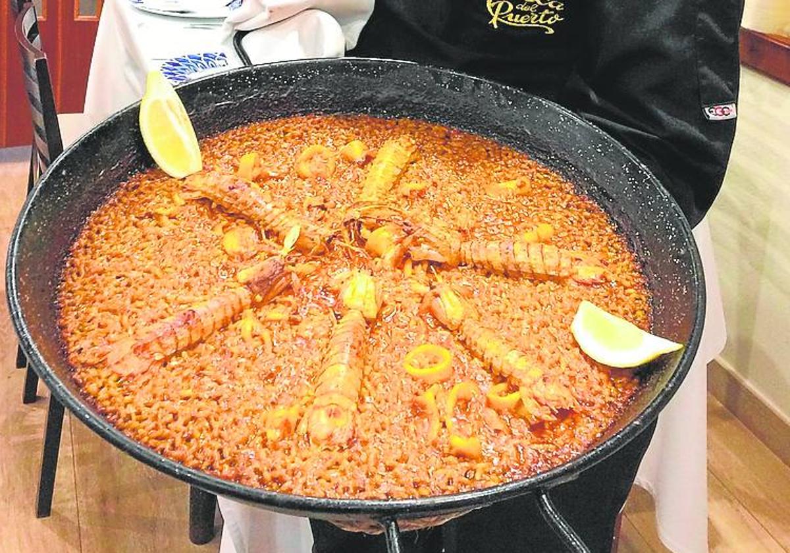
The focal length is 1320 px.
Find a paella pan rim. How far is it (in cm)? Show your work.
Location: (337, 503)
Edge pixels: (20, 337), (679, 384)
Size in the image = √((679 − 20)² + (384 − 337)²) = 661 px
Actual size ≈ 38.3 cm
Distance = focal length × actual size / size in the image = 1320 × 38.3 / 661 = 76.5 cm
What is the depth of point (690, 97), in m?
1.052
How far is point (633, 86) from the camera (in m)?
1.075
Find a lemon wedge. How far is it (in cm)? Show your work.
Location: (615, 338)
Edge pixels: (571, 323), (676, 350)
Size in the image = √((676 − 571)² + (350 − 323)²) = 108 px
Actual size ≈ 7.5 cm
Distance = focal length × actual size / size in the image = 1320 × 7.5 / 108 = 91.7 cm
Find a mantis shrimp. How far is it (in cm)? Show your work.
Location: (504, 256)
Edge pixels: (414, 241), (605, 272)
Size in the image = √((605 − 414)² + (272 − 241)²) = 193 px
Actual size ≈ 14.6 cm
Distance = focal length × actual size / size in the image = 1320 × 14.6 / 193 = 99.9 cm
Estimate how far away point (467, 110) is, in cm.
113.7
